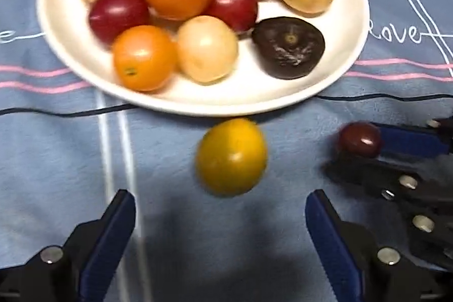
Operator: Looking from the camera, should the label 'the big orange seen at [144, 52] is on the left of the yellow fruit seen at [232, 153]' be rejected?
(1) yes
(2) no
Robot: 2
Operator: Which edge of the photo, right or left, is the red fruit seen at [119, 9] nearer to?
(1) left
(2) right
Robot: 1
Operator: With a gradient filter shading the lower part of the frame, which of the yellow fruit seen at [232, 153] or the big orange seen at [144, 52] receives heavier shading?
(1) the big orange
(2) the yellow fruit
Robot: 2
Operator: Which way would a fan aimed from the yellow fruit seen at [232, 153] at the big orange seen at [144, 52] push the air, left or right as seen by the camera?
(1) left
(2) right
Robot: 1
